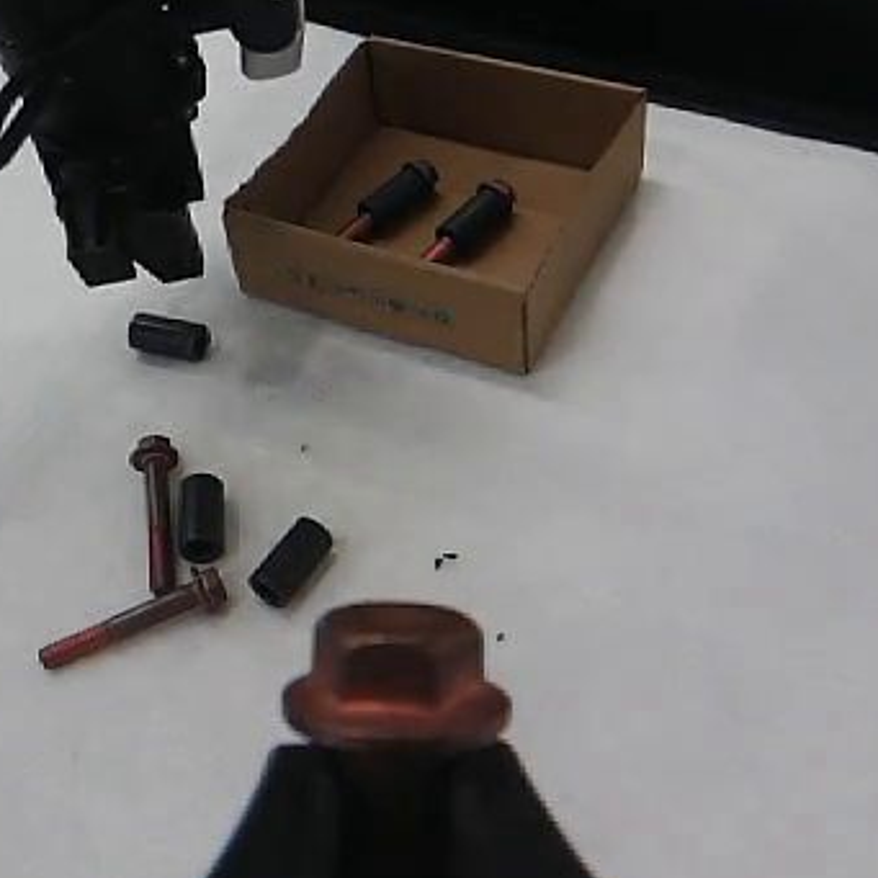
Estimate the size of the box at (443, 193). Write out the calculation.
True span ≈ 16.0 cm
Endpoints: (279, 148), (604, 238)
Span in pixels = sqrt((604 - 279)^2 + (238 - 148)^2) = 337 px
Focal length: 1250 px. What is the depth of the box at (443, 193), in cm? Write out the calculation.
Distance from the camera = focal length * true span / span in pixels = 1250 * 16.0 / 337 = 59.3 cm
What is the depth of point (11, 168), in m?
0.67
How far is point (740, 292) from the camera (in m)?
0.56
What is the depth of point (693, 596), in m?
0.47
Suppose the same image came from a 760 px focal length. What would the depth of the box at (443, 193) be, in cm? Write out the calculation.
Distance from the camera = focal length * true span / span in pixels = 760 * 16.0 / 337 = 36.1 cm
